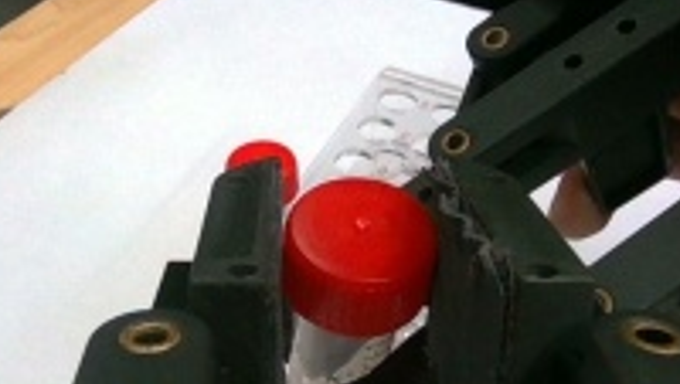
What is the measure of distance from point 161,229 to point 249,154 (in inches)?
6.49

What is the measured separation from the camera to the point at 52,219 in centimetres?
36.4

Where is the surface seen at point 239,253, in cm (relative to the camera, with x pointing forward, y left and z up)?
(7.9, 1.1, -0.7)

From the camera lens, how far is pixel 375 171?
0.300 meters

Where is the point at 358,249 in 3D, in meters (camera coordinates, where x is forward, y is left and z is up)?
(0.088, -0.002, -0.007)

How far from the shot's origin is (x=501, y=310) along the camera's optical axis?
0.247 ft

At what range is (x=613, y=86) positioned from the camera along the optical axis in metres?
0.131

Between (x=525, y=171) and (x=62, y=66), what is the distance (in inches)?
16.89

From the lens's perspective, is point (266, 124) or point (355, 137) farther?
point (266, 124)

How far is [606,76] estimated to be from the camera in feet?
0.423

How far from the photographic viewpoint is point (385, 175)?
0.299 m

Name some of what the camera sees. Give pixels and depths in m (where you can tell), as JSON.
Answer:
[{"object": "red cap", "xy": [358, 253], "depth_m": 0.088}, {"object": "clear rack", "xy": [402, 110]}]

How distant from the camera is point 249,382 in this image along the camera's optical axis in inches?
3.03

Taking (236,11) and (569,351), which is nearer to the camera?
(569,351)

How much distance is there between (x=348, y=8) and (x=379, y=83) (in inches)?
7.78

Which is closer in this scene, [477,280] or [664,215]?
[477,280]

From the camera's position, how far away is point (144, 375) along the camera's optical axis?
64 mm
